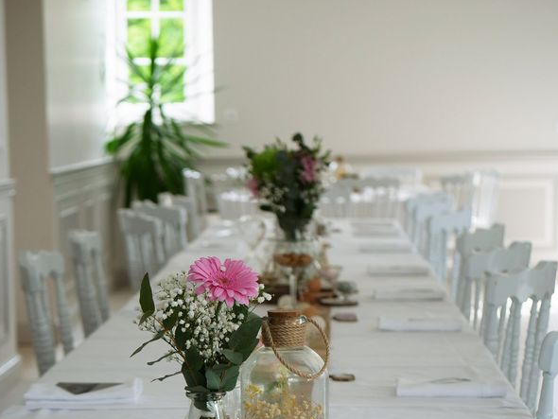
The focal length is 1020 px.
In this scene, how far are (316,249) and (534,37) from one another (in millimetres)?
5338

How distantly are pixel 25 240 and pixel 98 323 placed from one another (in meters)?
2.57

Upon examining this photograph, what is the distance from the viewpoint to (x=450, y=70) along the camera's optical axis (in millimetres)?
8452

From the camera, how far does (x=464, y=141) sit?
336 inches

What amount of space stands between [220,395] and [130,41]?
7098 mm

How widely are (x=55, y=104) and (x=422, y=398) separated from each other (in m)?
4.58

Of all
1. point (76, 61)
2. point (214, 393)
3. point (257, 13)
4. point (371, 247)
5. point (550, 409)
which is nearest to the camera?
point (214, 393)

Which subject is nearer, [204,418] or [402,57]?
[204,418]

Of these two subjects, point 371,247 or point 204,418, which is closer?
point 204,418

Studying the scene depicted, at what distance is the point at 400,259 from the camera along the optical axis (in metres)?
4.57

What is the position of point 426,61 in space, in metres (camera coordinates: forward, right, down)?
(8.44, 1.22, -1.23)

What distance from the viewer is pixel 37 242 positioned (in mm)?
6337

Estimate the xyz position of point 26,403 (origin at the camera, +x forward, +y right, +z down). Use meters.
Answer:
(2.24, -0.56, 0.43)

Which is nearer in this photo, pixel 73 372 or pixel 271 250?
pixel 73 372

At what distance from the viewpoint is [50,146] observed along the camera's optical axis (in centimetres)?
624

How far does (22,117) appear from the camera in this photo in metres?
6.16

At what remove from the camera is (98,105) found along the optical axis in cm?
782

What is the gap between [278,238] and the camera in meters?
3.80

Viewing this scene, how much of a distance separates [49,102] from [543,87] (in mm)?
4239

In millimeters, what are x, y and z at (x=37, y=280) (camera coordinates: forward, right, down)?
(3385, -805, 236)

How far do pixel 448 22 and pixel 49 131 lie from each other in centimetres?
371

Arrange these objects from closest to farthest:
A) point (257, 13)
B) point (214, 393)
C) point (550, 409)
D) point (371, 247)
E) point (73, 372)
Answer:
point (214, 393)
point (550, 409)
point (73, 372)
point (371, 247)
point (257, 13)

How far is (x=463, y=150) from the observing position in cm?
850
